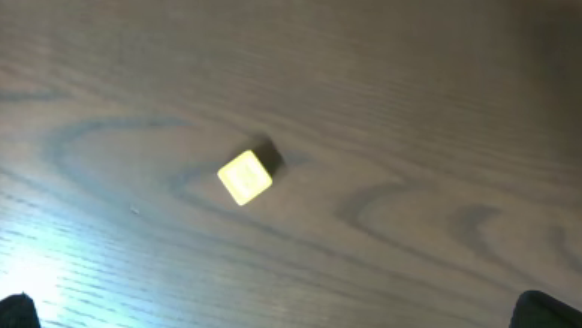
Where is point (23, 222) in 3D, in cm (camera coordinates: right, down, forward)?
(-20.6, 4.5, 36.3)

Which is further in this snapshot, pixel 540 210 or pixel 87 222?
pixel 540 210

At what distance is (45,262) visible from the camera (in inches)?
14.34

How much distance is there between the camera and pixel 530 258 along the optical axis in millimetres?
401

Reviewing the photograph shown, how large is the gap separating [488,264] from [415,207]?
7.5 cm

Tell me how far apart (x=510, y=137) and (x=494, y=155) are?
20 millimetres

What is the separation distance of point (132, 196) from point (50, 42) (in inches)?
5.42

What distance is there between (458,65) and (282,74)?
0.145 meters

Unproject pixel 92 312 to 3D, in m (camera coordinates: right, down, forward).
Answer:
(-0.153, 0.114, 0.367)

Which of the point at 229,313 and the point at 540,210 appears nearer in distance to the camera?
the point at 229,313

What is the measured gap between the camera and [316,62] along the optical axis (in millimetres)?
389

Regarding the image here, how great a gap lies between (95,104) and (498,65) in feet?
1.073

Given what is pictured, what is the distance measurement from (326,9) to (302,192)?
148 millimetres

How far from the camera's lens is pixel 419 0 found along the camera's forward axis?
399mm

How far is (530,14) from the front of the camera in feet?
1.337

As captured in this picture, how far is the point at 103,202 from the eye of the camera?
37.0 centimetres

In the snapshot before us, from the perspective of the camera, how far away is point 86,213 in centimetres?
36.8

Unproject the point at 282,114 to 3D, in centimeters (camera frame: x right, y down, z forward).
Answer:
(-0.8, -3.9, 38.6)

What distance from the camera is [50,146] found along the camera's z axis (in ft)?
1.205

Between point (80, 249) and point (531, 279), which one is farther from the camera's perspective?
point (531, 279)

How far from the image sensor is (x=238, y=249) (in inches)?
14.93
